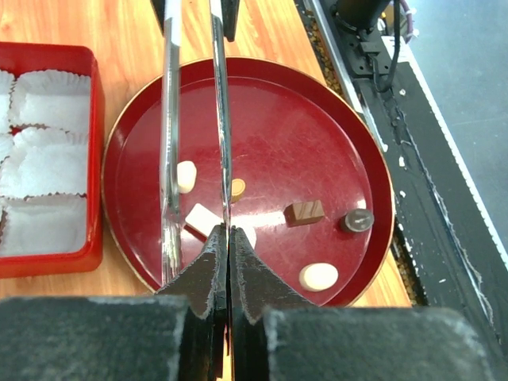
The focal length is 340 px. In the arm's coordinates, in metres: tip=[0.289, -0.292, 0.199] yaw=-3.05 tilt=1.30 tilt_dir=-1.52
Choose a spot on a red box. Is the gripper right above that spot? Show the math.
Red box: at (95, 159)
Spot straight below the gripper: (199, 289)
Gap right in the image: about -0.098 m
Gap up in the image: about 0.102 m
Image right, in the arm's axes = (cos(yaw), sin(yaw)) = (cos(-3.05), sin(-3.05)) = (-0.996, -0.091)
Image up, in the arm's axes = (-sin(yaw), cos(yaw)) = (0.091, -0.996)
Move = gap right * image right + gap up * image up = -0.098 * (-0.996, -0.091) + 0.102 * (0.091, -0.996) = (0.107, -0.093) m
Goal = tip + move = (0.289, -0.292) + (0.107, -0.093) = (0.396, -0.385) m
Distance to move = sqrt(0.107^2 + (-0.093)^2) = 0.142 m
Lined up (within 0.02 m)? 0.142 >= 0.02, so no
